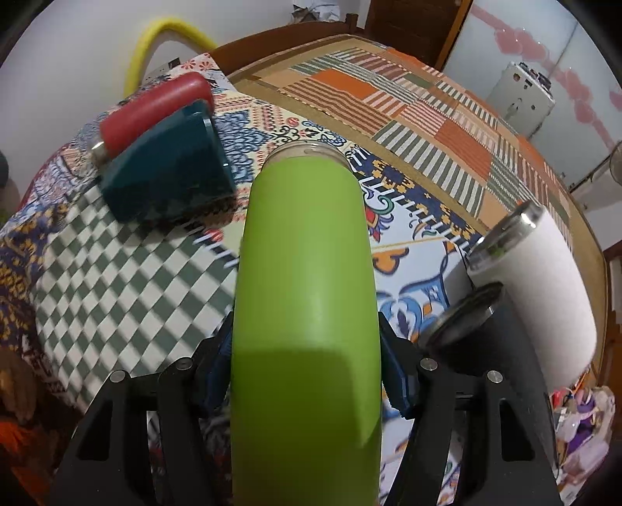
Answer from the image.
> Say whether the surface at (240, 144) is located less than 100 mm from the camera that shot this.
Nope.
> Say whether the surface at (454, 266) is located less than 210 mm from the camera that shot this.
Yep.
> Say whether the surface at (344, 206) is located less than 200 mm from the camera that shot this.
Yep.
